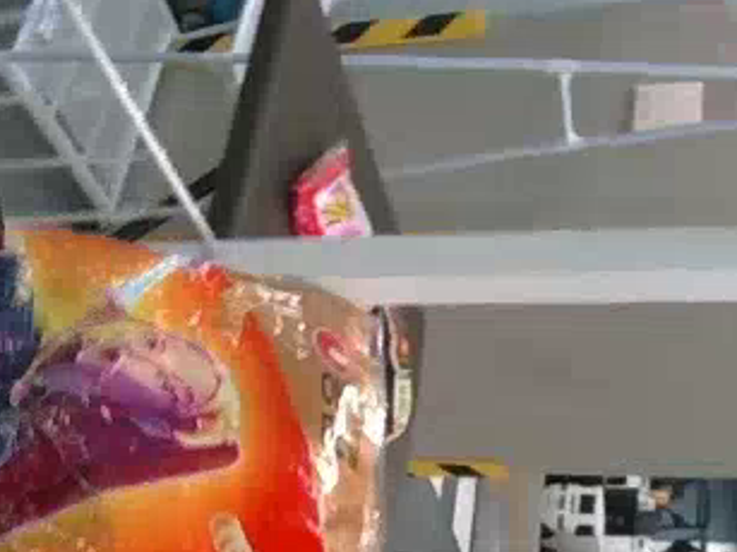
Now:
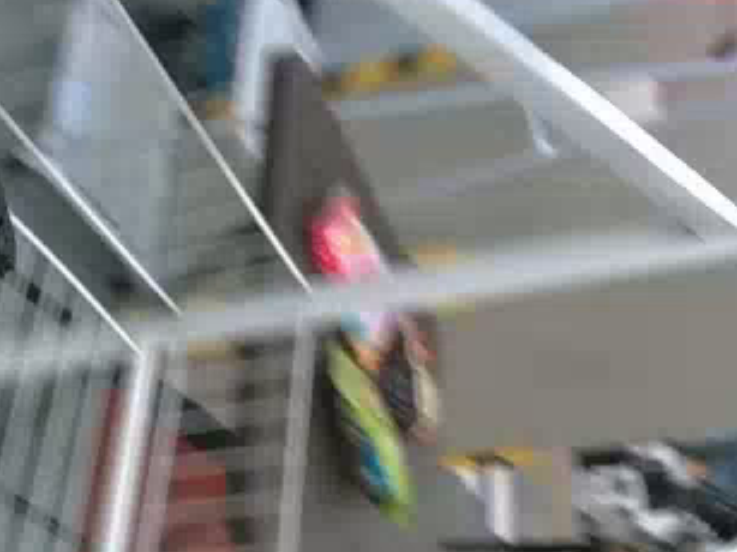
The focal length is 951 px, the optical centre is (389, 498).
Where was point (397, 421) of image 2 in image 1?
hidden
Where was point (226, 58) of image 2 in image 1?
out of view
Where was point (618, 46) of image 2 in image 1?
[665, 38]
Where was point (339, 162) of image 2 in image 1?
[338, 112]
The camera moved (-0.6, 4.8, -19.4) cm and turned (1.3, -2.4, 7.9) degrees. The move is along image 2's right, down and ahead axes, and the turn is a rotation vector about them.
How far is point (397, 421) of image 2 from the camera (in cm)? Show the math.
Same point in image 1: hidden, so can't triangulate
Depth by eye ≈ 137.8 cm
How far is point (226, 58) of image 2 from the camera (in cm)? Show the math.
Same point in image 1: out of view, so can't triangulate
Depth by eye ≈ 245.8 cm
